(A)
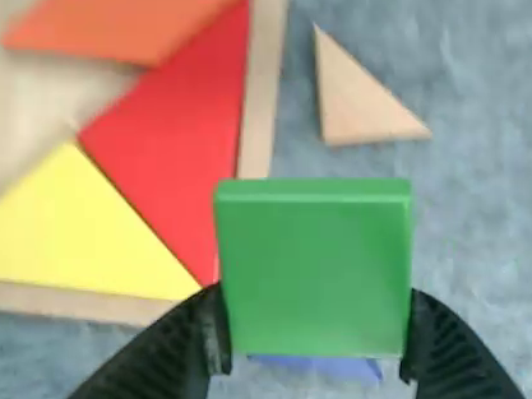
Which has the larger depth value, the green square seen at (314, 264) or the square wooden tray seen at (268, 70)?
Looks like the square wooden tray.
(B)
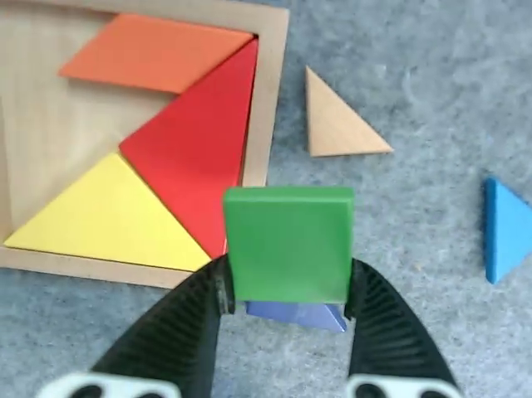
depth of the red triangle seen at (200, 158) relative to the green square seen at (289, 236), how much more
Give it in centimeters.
The red triangle seen at (200, 158) sits 4.5 cm further back.
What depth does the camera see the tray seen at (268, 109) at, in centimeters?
14.5 cm from the camera.
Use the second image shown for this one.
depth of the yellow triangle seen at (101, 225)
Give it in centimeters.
That's 15.9 cm.
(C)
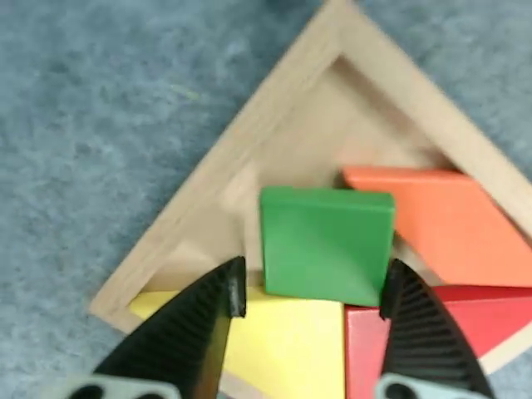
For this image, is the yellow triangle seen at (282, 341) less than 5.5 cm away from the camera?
nope
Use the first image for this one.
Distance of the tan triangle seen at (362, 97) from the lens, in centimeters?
Roughly 17.2 cm from the viewpoint.
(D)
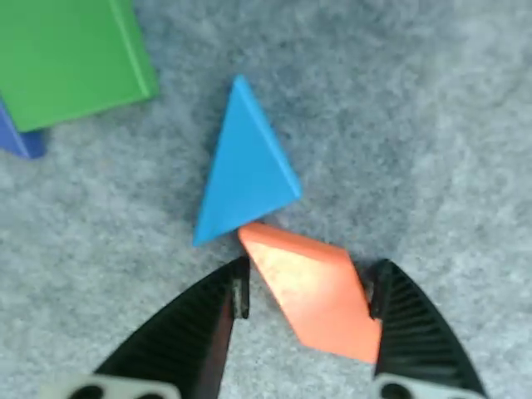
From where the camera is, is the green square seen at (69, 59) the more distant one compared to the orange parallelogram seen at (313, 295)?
nope
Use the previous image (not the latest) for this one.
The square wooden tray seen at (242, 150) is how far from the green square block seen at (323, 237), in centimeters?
Around 3.4 cm.
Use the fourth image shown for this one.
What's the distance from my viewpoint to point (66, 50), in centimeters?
That's 8.4 cm.
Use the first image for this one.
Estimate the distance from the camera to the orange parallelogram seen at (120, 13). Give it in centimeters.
About 16.9 cm.
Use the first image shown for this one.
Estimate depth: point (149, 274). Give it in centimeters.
Looks like 19.0 cm.
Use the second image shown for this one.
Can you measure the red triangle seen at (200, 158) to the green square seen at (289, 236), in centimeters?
It's about 6.2 cm.
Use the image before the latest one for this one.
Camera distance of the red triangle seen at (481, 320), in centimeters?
Depth: 12.2 cm.
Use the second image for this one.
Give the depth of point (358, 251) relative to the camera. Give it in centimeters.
17.2 cm or so.
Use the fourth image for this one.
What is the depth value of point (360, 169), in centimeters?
Depth: 10.6 cm.
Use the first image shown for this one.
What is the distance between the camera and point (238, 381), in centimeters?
Approximately 21.0 cm.
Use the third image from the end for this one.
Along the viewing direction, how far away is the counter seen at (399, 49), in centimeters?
Estimated at 14.6 cm.
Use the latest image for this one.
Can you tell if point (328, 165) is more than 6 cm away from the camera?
yep
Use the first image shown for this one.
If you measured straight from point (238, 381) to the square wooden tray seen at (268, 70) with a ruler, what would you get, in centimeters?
Straight line: 11.2 cm.
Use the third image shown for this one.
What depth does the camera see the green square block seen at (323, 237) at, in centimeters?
10.9 cm from the camera.
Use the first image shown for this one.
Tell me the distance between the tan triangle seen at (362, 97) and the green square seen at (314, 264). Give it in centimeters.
It comes to 8.2 cm.
